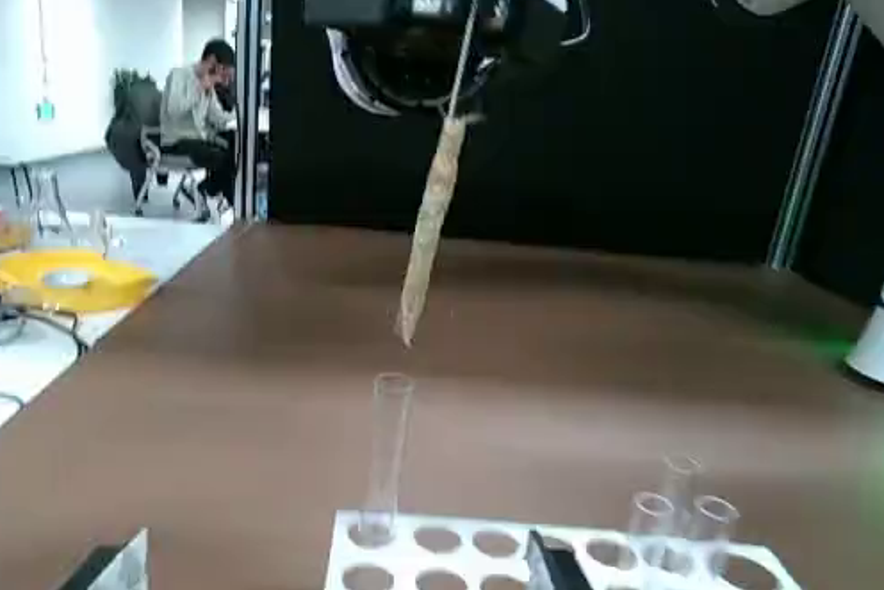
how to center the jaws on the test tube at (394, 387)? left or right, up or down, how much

1.4 cm to the right / 0.4 cm up

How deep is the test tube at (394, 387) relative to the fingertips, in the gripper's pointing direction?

about 17.1 cm

